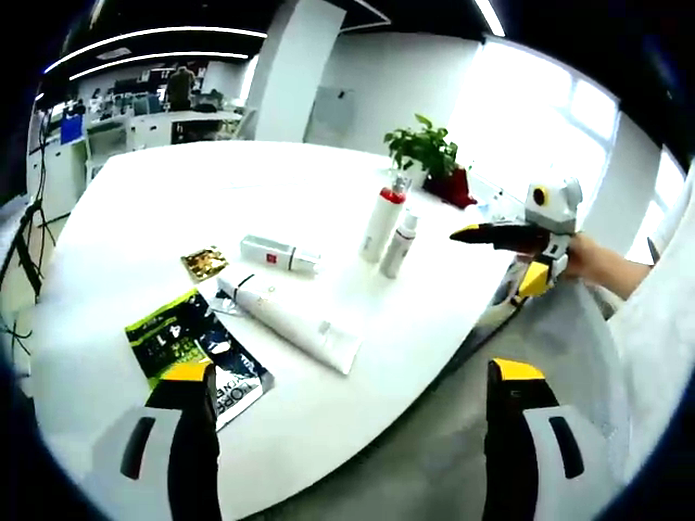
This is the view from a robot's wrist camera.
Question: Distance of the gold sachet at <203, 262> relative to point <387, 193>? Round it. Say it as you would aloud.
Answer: thirty centimetres

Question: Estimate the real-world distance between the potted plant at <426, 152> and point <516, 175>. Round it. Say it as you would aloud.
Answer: one hundred seventy-one centimetres

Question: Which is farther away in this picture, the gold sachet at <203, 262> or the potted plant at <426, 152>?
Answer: the potted plant

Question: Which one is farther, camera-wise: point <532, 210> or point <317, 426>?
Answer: point <532, 210>

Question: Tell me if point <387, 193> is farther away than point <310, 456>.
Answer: yes

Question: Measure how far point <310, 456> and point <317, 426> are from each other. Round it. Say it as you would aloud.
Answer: three centimetres

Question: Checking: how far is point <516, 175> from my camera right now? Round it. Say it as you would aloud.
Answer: one hundred eighty-five centimetres

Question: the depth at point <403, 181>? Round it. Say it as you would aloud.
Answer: thirty-four centimetres

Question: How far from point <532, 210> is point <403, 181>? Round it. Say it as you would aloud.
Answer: twenty-one centimetres

